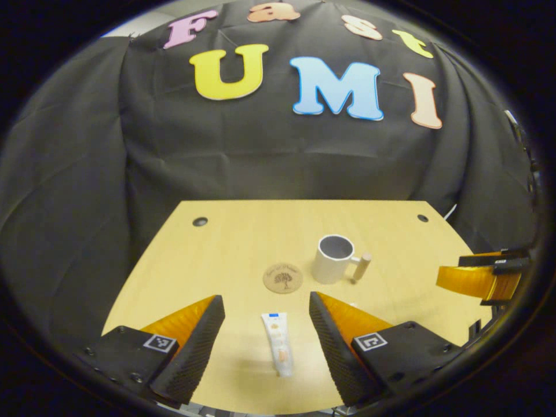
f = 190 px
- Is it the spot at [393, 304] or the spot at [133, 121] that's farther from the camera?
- The spot at [133, 121]
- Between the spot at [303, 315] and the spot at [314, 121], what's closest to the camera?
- The spot at [303, 315]
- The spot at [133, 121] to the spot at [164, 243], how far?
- 75.3 centimetres
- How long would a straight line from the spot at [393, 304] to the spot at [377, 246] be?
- 22.8 centimetres
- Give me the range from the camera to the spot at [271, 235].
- 58.1 centimetres
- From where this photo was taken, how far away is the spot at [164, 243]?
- 53.3 centimetres
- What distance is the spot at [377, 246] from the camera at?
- 50.7 centimetres
